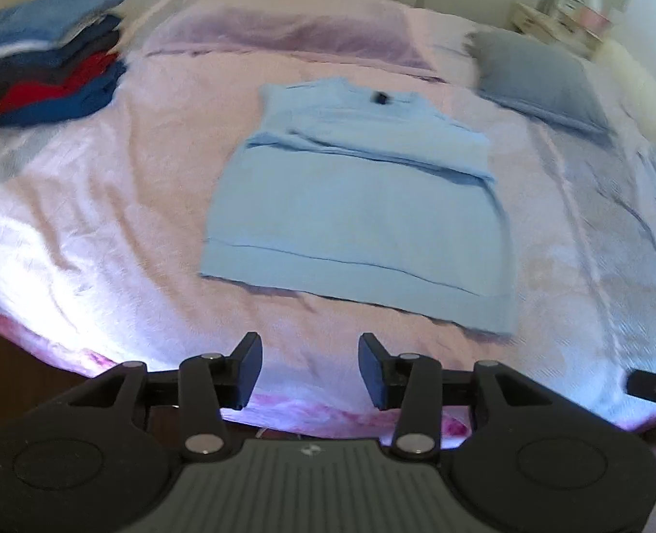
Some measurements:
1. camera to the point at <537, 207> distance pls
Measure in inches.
23
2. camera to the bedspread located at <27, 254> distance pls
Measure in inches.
15
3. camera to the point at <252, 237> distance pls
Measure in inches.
18
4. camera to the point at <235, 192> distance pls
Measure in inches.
20
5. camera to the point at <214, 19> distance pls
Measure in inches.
29
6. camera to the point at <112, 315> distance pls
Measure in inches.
15
